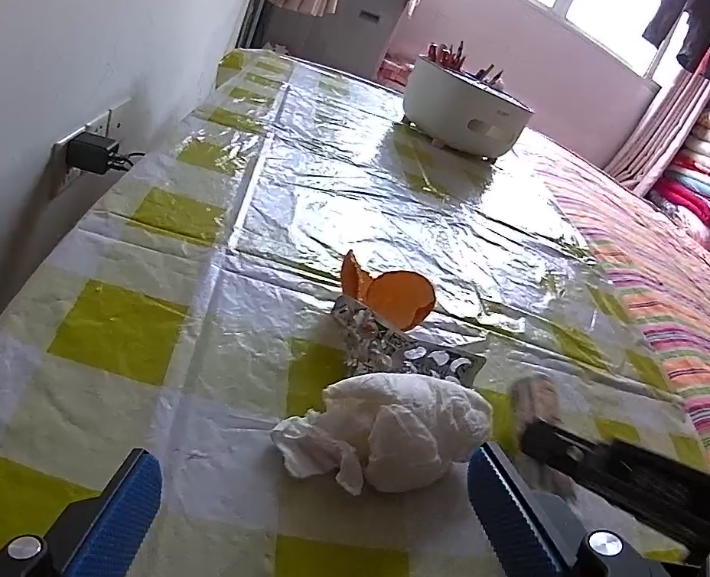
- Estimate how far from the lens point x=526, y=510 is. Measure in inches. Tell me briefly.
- That's 3.4in.
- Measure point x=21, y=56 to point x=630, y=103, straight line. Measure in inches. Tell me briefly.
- Approximately 123.9in.
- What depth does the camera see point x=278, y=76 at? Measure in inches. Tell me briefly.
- Its depth is about 27.1in.
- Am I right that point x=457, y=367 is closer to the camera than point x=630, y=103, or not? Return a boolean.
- True
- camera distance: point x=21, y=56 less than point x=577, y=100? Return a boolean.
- True
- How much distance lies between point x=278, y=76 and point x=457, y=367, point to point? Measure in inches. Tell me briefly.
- 23.7in or so.
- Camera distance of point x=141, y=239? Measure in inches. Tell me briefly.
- About 10.0in from the camera.
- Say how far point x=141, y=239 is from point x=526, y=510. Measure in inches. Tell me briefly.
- ~9.6in
